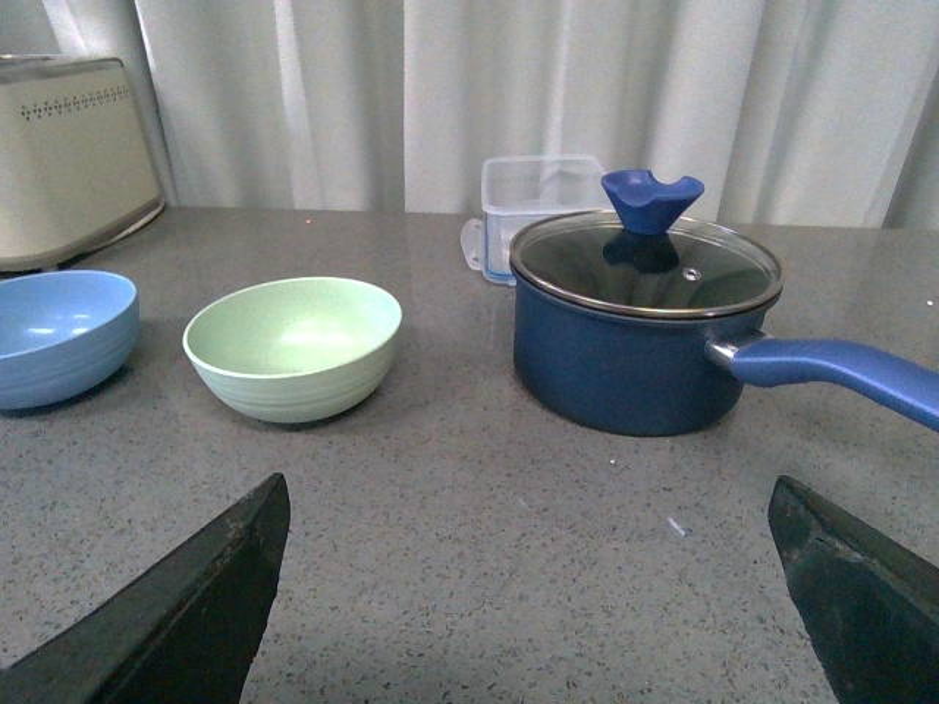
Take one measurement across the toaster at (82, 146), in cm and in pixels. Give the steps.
Physical size ≈ 20.1 cm
Endpoints: (82, 59), (82, 253)
Apparent size = 253 − 59 = 194 px
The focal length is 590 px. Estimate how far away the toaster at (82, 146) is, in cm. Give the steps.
Depth = focal length × physical size ÷ apparent size = 590 × 20.1 ÷ 194 = 61.1 cm
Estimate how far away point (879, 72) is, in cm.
62.4
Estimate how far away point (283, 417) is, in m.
0.340
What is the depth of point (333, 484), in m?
0.320
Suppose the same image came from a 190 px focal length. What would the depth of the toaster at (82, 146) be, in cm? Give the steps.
Depth = focal length × physical size ÷ apparent size = 190 × 20.1 ÷ 194 = 19.7 cm
